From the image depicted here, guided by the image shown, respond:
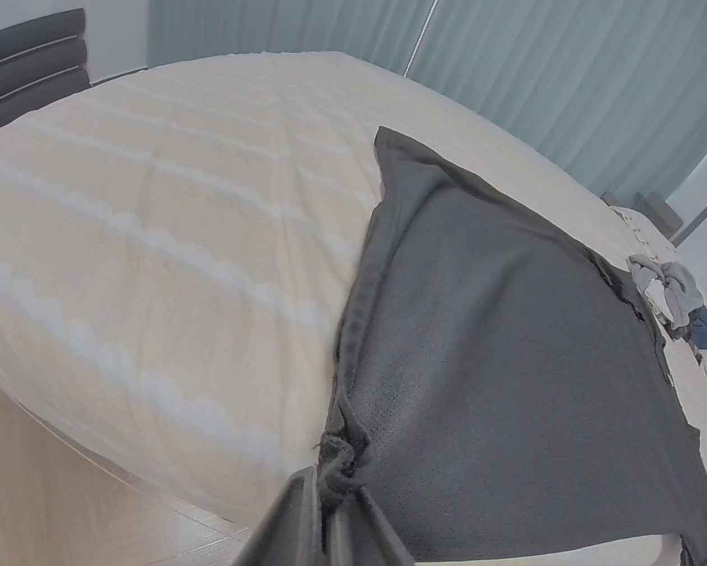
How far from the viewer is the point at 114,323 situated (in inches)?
4.61

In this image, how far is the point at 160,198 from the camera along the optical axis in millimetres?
183

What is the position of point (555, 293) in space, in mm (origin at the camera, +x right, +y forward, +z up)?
(227, 295, -5)

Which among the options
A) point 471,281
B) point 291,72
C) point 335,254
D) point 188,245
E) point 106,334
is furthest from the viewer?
point 291,72

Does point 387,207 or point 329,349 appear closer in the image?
point 329,349

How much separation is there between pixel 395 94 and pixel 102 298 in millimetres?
802

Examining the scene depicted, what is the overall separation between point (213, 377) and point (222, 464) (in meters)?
0.041

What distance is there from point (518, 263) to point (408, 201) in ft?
0.463

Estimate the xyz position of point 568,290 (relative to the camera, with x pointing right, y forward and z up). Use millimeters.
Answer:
(264, 317, -2)

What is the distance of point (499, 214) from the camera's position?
370mm

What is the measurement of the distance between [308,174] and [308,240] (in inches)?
3.74

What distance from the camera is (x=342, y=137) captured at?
1.146ft

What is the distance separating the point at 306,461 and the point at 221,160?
0.817 feet

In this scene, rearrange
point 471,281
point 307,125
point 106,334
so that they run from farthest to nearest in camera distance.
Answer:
point 307,125 → point 471,281 → point 106,334

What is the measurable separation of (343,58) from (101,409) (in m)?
1.305

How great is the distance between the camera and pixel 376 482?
0.367 ft

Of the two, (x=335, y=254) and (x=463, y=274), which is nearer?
(x=335, y=254)

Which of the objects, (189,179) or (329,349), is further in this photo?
(189,179)

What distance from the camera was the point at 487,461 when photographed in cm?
13.9

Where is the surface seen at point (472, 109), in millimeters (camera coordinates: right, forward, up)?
(622, 1366, 899)

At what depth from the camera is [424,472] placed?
0.124m

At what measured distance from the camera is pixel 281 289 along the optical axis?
16.8 cm

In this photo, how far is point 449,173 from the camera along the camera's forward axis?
0.367 m
